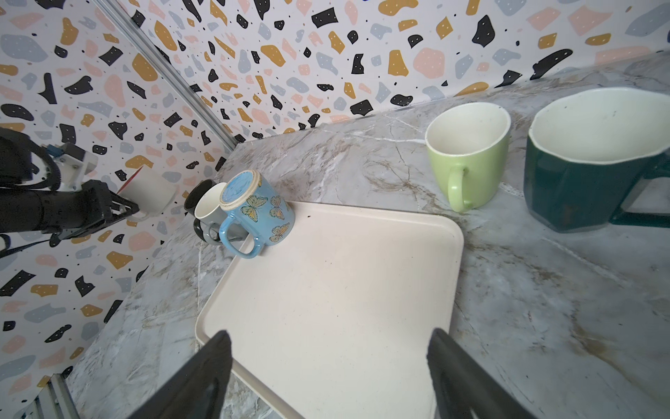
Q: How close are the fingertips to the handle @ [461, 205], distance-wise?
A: About 21 centimeters
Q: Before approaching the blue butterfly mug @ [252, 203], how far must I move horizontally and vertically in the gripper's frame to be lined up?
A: Left by 13 centimeters, down by 7 centimeters
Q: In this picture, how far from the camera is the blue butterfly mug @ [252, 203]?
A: About 38 centimeters
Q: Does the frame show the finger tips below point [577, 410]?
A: No
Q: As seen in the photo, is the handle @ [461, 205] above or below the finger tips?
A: Above
